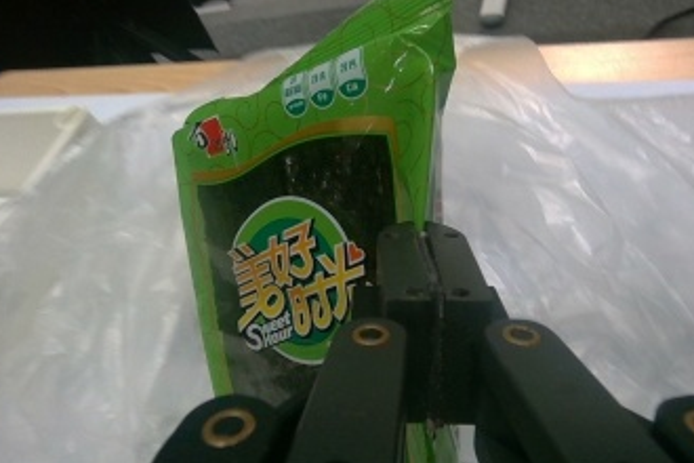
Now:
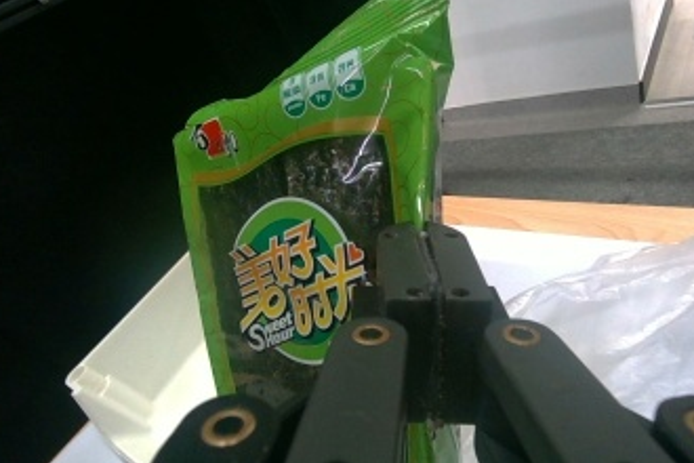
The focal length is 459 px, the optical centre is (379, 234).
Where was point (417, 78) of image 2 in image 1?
moved
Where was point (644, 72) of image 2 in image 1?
out of view
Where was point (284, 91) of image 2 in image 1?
moved
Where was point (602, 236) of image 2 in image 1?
hidden
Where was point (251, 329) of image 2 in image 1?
moved
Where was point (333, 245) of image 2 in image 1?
moved
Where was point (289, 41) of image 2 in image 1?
out of view
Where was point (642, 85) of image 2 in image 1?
out of view
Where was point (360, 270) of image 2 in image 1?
moved
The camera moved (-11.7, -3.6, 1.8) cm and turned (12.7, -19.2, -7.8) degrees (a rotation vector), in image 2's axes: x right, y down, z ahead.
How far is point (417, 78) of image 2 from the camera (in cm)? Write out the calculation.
In image 1: it moved, so can't triangulate
Depth ≈ 11.9 cm
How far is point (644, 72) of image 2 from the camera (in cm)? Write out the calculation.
In image 1: out of view, so can't triangulate
Depth ≈ 156.3 cm
